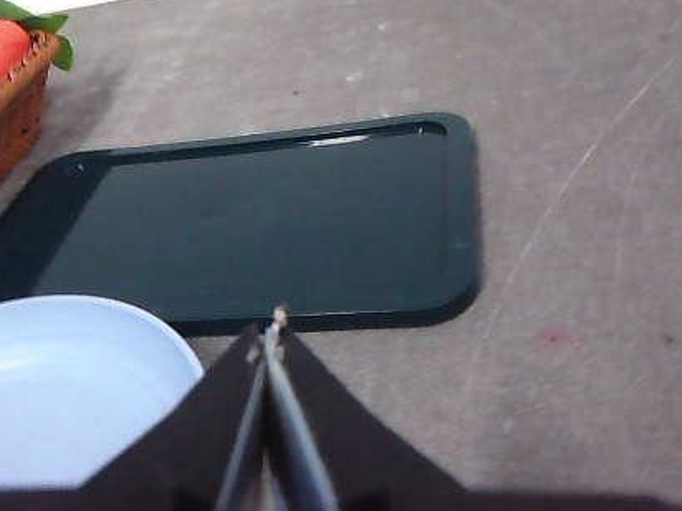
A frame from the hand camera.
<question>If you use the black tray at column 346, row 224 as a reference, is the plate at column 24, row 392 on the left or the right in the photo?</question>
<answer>Left.</answer>
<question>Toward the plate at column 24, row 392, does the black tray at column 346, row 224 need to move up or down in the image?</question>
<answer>Down.</answer>
